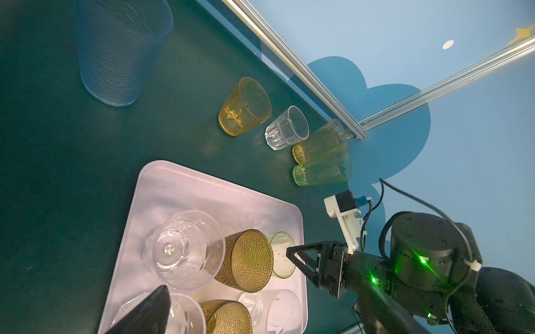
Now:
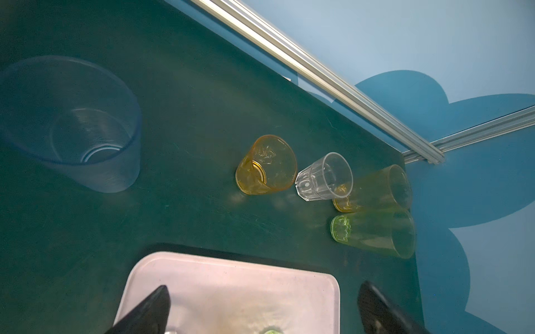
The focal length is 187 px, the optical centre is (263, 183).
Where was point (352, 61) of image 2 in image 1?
[303, 44]
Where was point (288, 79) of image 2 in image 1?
[255, 54]
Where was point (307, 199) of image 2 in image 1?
[274, 147]
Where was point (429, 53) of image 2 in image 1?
[353, 46]
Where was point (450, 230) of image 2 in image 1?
[372, 185]
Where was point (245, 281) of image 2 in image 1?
[232, 200]
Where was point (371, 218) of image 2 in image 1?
[322, 157]
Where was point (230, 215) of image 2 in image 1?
[216, 147]
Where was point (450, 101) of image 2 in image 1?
[368, 86]
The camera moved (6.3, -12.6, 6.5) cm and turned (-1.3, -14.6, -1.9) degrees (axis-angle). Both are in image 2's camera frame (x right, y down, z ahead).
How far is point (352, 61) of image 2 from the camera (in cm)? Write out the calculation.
Match in image 1: (303, 44)
Lens distortion: small, but non-square pixels can throw off triangulation
Depth by eye ~ 42.9 cm
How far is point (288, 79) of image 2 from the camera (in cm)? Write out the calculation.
Match in image 1: (255, 54)
Lens distortion: small, but non-square pixels can throw off triangulation
Depth by eye ~ 46.3 cm
